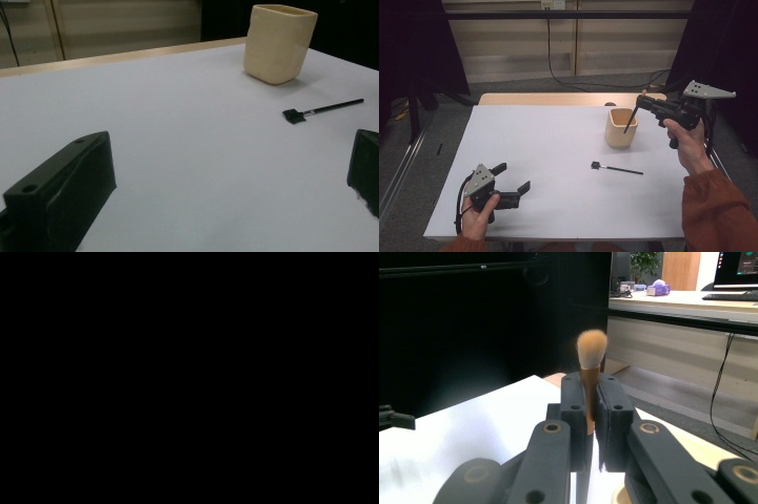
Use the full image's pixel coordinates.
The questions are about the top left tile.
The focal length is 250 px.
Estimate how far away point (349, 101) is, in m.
0.39
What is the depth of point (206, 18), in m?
1.39
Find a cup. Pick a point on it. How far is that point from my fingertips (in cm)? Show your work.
Where the fingertips would meet: at (227, 140), depth: about 11.4 cm
Cup: at (278, 43), depth: about 36.7 cm
Ahead = object depth - fingertip depth = 36.7 - 11.4 = 25.3 cm
Right of the fingertips: about 9.7 cm
Down from the fingertips: about -12.8 cm
Distance = sqrt(ahead^2 + right^2 + down^2) = sqrt(25.3^2 + 9.7^2 + (-12.8)^2) = 30.0 cm
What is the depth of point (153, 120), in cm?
29.0
